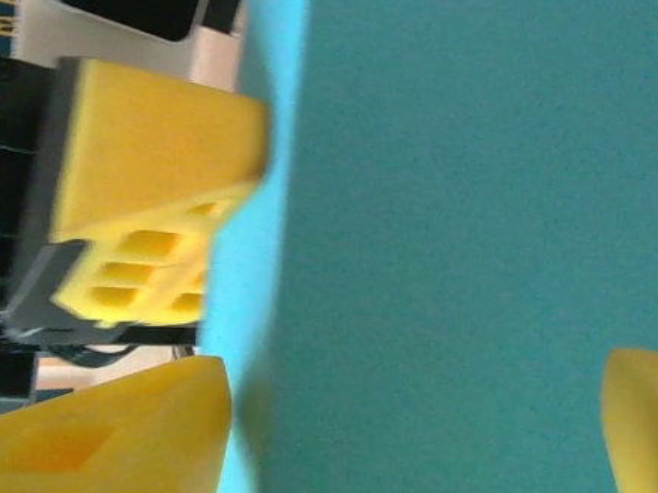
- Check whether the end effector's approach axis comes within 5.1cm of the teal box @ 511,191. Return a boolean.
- true
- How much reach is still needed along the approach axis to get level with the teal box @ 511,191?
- 3.0cm
